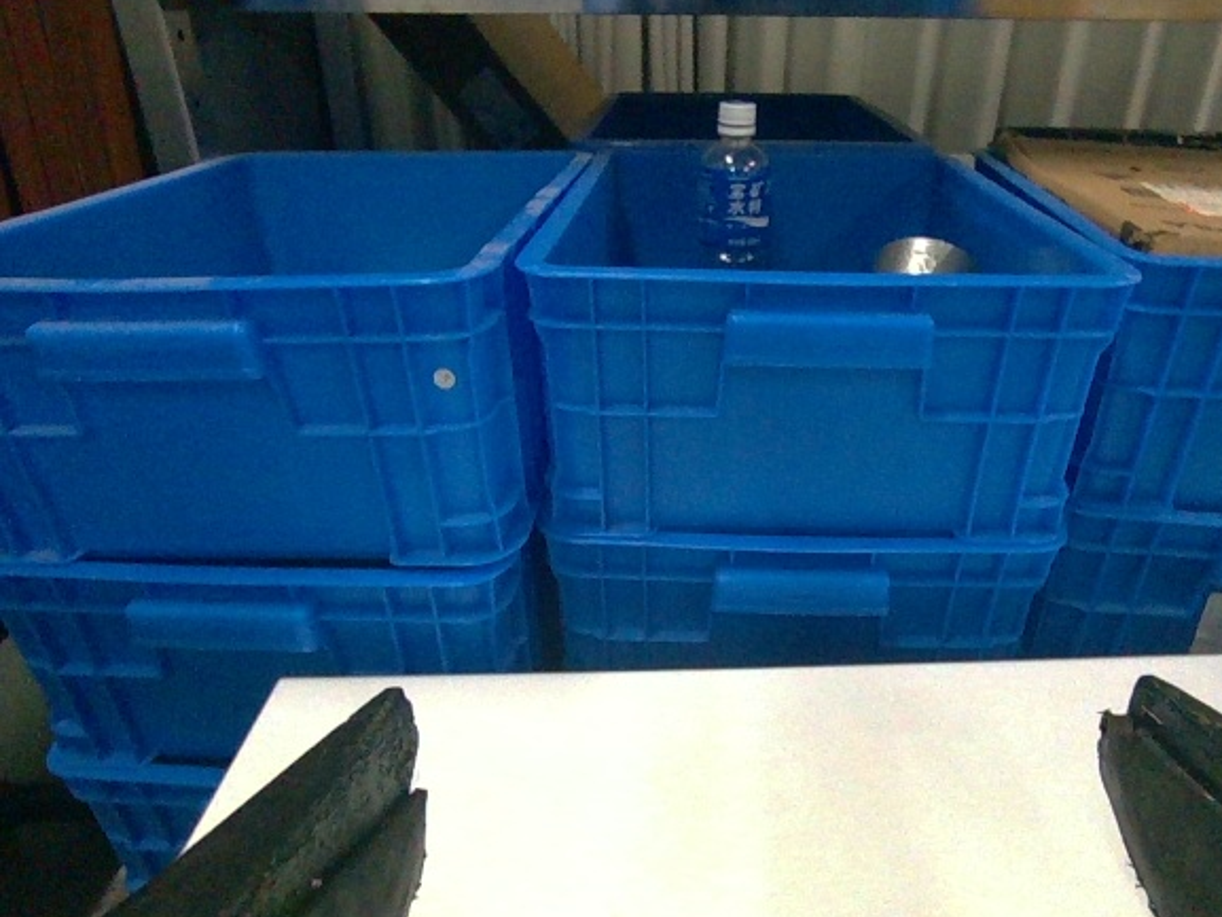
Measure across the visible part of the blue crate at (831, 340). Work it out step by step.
True size ~ 29.1 cm
Edges: (542, 336), (1107, 344)
Apparent size = sqrt((1107 - 542)**2 + (344 - 336)**2) = 565 px
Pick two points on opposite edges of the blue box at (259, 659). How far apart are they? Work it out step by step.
True size ~ 30.5 cm
Edges: (29, 662), (539, 656)
Apparent size = sqrt((539 - 29)**2 + (662 - 656)**2) = 510 px
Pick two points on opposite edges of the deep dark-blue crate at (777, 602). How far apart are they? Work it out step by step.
True size ~ 28.6 cm
Edges: (562, 598), (1028, 608)
Apparent size = sqrt((1028 - 562)**2 + (608 - 598)**2) = 466 px
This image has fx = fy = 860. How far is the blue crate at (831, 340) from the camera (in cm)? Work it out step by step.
Depth = focal length * true size / apparent size = 860 * 29.1 / 565 = 44.3 cm
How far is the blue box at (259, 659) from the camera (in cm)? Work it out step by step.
Depth = focal length * true size / apparent size = 860 * 30.5 / 510 = 51.4 cm
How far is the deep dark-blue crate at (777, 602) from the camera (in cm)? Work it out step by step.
Depth = focal length * true size / apparent size = 860 * 28.6 / 466 = 52.8 cm
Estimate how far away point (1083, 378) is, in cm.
45.1
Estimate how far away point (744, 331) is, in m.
0.416
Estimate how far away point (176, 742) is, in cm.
54.2
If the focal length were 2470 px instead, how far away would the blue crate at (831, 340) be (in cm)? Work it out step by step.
Depth = focal length * true size / apparent size = 2470 * 29.1 / 565 = 127.2 cm
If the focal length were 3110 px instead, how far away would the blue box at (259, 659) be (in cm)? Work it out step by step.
Depth = focal length * true size / apparent size = 3110 * 30.5 / 510 = 186.0 cm
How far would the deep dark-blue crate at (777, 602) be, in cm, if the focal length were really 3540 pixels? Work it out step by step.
Depth = focal length * true size / apparent size = 3540 * 28.6 / 466 = 217.3 cm
